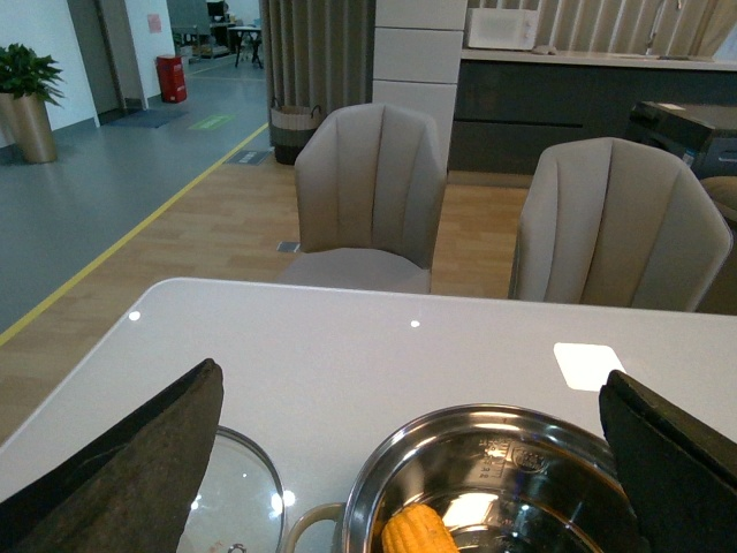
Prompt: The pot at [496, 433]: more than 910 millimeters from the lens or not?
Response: no

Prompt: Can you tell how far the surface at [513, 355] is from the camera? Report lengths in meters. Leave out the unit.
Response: 0.674

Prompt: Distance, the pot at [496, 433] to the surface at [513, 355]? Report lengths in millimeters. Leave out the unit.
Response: 325

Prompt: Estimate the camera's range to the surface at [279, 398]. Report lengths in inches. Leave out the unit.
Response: 23.2

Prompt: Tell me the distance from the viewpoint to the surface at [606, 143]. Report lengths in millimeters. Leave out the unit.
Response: 1140

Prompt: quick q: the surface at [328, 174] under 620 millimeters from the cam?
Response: no

